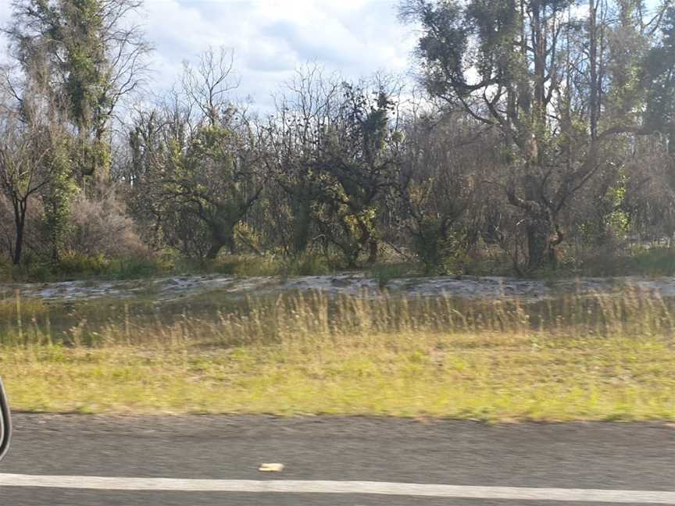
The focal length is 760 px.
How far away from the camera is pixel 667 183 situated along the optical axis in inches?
1098

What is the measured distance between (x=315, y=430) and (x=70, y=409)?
238 centimetres

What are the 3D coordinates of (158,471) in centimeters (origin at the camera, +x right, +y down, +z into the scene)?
(-122, 148, 514)

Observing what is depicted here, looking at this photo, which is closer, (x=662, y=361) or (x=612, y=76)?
(x=662, y=361)

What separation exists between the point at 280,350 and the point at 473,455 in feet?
25.0

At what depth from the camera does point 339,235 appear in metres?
29.3

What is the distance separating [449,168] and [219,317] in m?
11.7

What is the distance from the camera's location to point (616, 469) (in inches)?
201

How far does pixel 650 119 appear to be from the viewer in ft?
77.8

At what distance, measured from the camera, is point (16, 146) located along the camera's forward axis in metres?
29.7

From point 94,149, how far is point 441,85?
56.3ft

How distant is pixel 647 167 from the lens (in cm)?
2842

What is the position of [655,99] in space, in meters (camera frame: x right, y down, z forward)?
(9.84, -4.75, 23.44)

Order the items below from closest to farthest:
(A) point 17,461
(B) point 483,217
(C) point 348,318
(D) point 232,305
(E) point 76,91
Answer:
1. (A) point 17,461
2. (C) point 348,318
3. (D) point 232,305
4. (B) point 483,217
5. (E) point 76,91

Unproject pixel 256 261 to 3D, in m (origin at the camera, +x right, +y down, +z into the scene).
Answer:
(-3.13, 0.35, 29.33)

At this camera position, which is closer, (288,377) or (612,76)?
(288,377)

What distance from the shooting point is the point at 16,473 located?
511 centimetres

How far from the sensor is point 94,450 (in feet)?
18.4

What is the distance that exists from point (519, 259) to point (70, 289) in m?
15.6

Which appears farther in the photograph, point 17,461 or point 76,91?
point 76,91

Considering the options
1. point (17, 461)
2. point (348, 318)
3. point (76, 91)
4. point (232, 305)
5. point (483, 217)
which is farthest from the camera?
point (76, 91)

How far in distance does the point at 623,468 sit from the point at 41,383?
6.88 meters

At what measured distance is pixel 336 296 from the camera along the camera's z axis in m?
22.6
